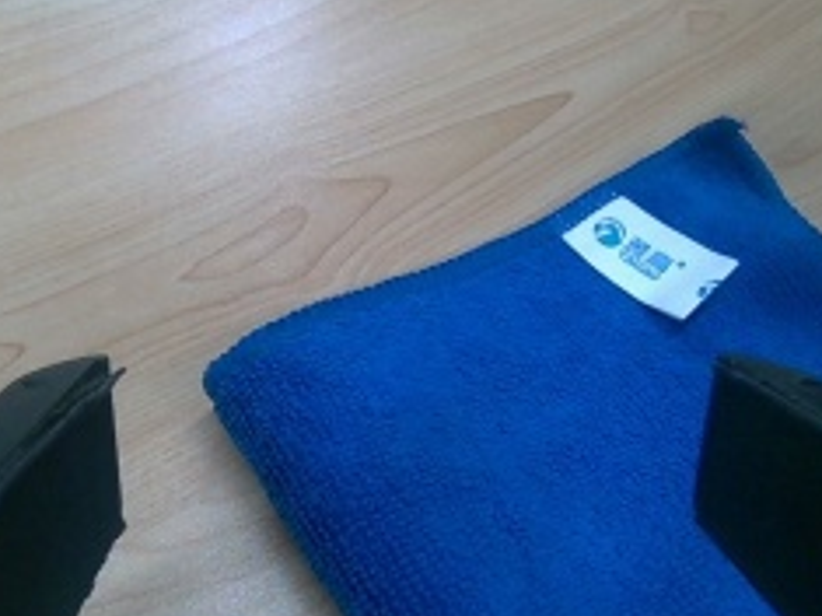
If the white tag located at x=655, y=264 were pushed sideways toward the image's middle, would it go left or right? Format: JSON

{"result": "left"}

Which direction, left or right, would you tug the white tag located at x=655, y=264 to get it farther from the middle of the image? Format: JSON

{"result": "right"}

